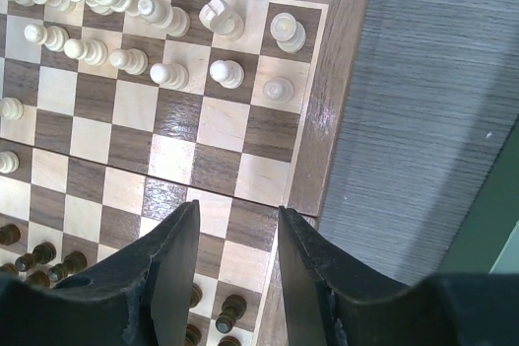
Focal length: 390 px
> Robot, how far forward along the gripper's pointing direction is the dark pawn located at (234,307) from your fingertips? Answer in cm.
0.9
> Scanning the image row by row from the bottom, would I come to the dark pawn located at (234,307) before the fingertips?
yes
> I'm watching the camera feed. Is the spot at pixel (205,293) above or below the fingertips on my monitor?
below
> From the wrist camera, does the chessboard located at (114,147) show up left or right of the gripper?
left
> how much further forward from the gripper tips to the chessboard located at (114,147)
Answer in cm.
9.5
